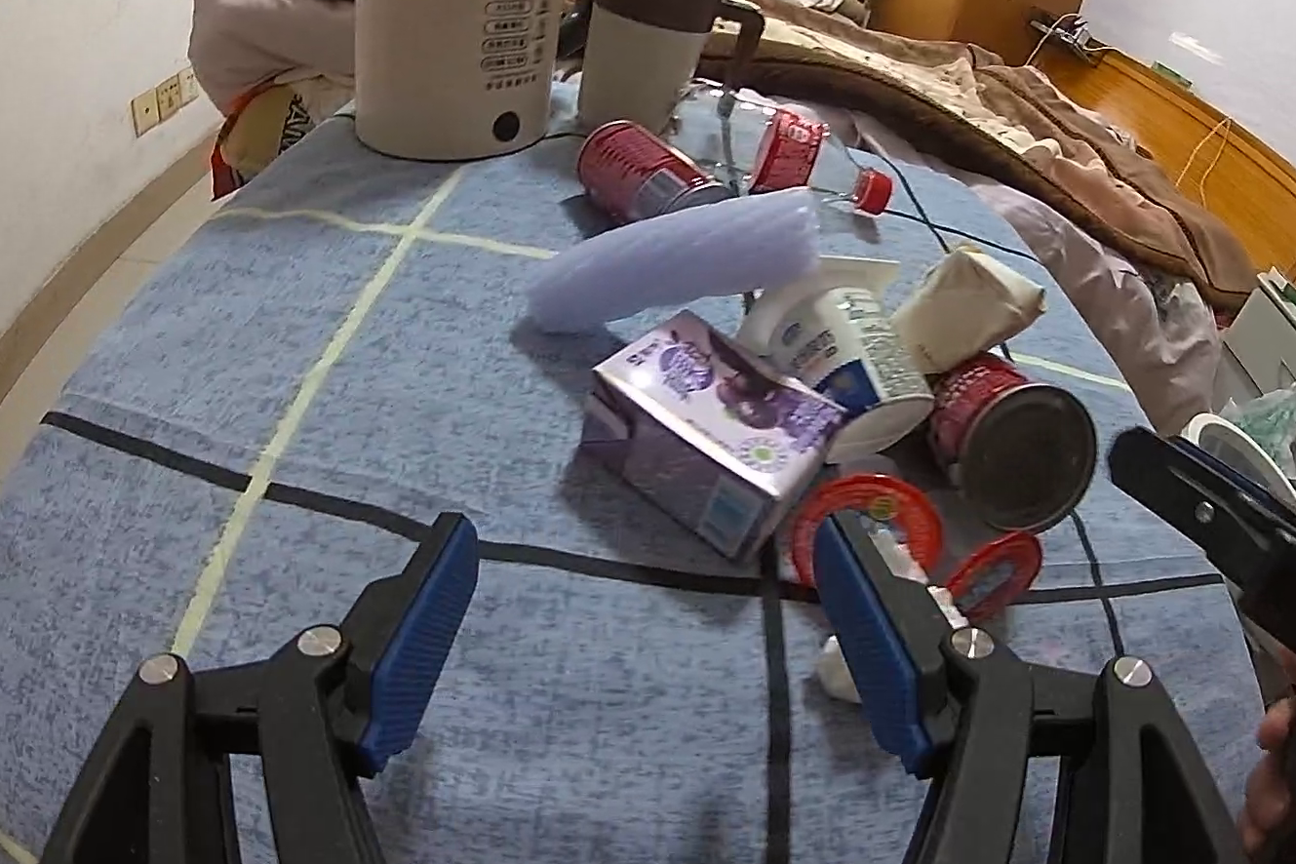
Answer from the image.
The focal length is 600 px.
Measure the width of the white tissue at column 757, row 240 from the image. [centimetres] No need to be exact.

3 centimetres.

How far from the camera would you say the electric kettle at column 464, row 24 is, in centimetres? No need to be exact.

29 centimetres.

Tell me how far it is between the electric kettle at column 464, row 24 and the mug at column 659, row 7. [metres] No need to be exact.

0.12 metres.

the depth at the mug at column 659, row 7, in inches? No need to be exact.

13 inches.

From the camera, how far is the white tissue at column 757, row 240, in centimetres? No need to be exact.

19 centimetres.

